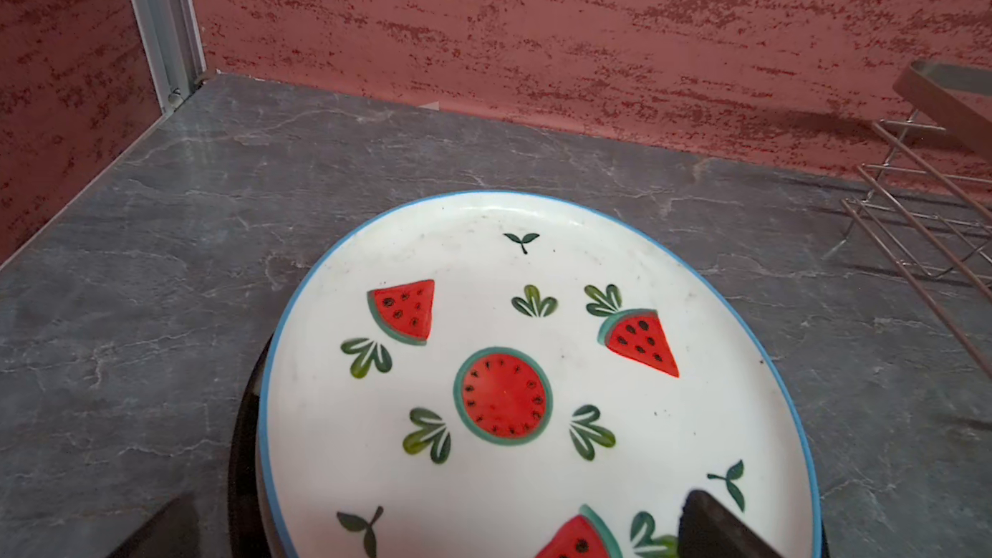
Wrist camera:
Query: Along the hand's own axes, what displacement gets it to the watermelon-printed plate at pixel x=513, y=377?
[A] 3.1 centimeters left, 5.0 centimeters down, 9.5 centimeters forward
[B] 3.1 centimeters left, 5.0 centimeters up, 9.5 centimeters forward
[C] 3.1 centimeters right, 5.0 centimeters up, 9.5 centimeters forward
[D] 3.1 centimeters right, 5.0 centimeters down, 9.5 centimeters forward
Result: D
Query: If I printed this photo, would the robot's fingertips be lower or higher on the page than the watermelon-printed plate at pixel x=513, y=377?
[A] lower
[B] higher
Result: A
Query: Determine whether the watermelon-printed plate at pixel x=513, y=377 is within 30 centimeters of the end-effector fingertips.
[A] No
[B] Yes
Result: B
